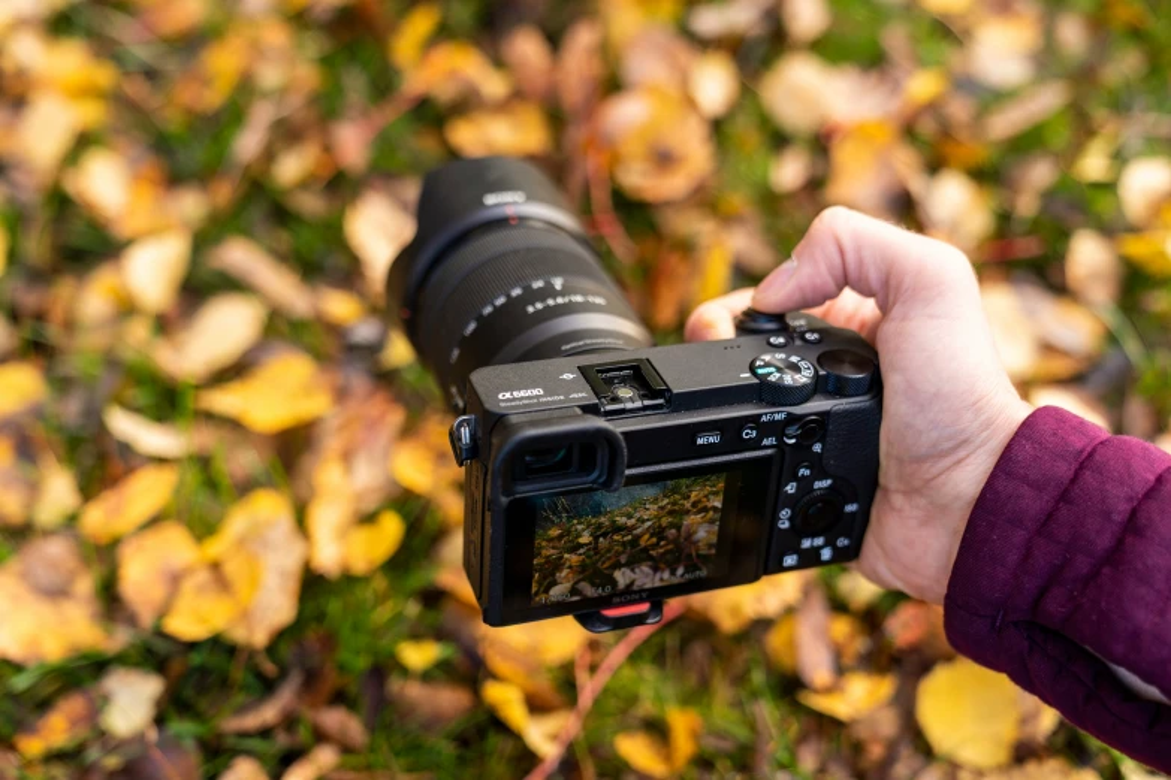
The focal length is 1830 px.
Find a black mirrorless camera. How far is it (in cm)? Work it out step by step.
Pixel: (622, 419)
Opposite edges: (398, 262), (833, 562)
Apparent span = √((833 − 398)² + (562 − 262)²) = 528 px
Real span ≈ 16.0 cm
Distance = focal length × real span / apparent span = 1830 × 16.0 / 528 = 55.5 cm
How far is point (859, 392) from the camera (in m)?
0.558
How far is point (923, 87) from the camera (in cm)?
82.9
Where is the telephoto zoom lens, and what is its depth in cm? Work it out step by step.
Pixel: (504, 277)
Opposite edges: (420, 223), (648, 345)
Apparent span = √((648 − 420)² + (345 − 223)²) = 259 px
Real span ≈ 8.9 cm
Distance = focal length × real span / apparent span = 1830 × 8.9 / 259 = 62.9 cm
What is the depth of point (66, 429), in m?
0.718
